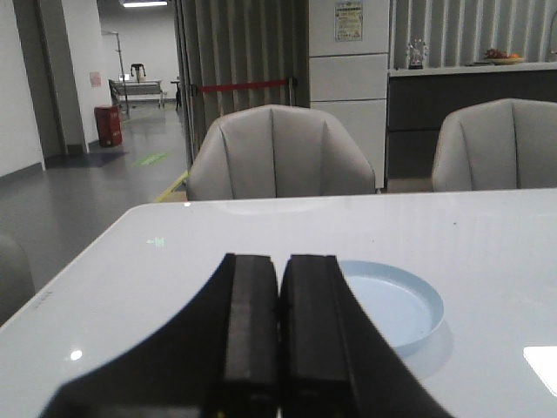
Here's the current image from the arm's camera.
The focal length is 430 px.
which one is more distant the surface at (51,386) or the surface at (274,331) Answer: The surface at (51,386).
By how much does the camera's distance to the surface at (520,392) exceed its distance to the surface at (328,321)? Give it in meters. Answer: 0.277 metres.
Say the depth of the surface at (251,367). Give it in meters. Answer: 0.074 metres.
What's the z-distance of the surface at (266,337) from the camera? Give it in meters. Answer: 0.081 metres.
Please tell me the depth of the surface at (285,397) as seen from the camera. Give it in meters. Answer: 0.072 metres.
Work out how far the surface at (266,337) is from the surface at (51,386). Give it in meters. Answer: 0.419 metres.
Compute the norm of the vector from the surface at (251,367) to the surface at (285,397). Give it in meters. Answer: 0.007 metres.
